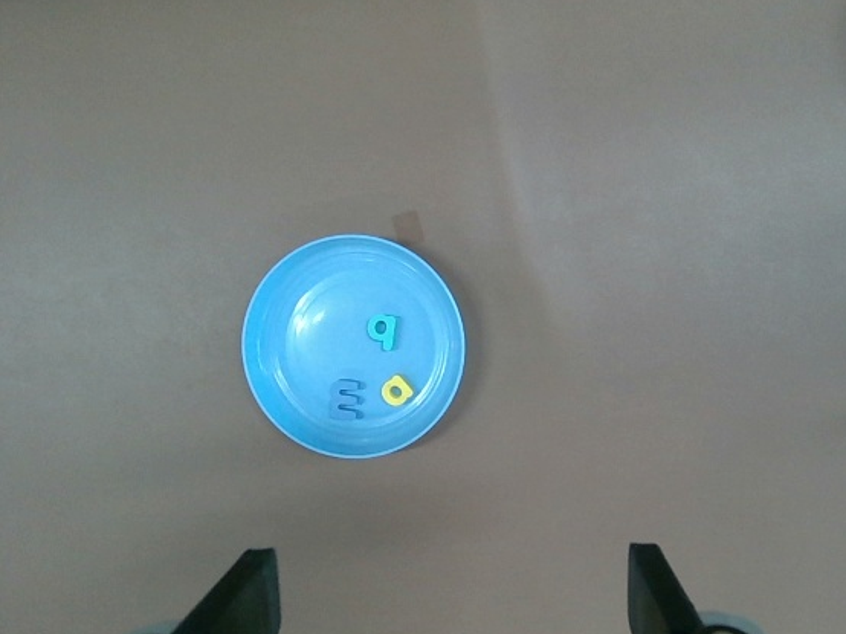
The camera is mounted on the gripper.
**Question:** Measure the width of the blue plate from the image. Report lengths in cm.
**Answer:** 19.8

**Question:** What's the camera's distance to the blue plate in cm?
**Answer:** 54.1

